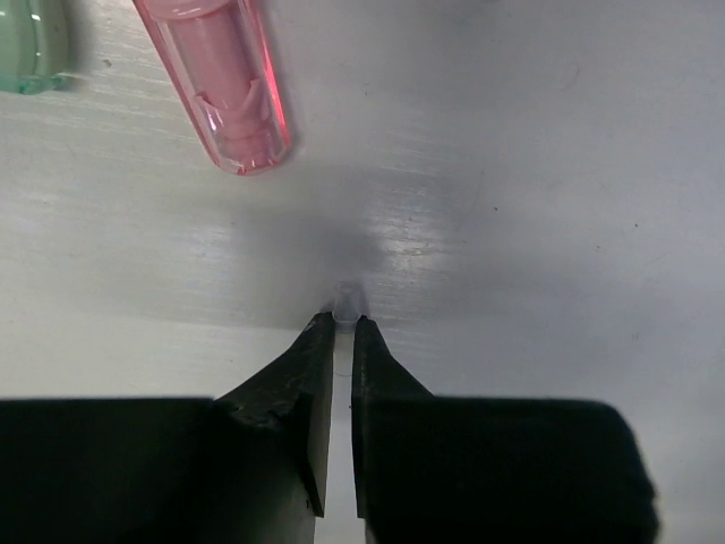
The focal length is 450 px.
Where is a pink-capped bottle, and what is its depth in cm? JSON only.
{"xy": [210, 42], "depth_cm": 9.5}
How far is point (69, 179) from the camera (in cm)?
11.5
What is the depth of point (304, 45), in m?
0.106
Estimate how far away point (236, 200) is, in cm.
12.3
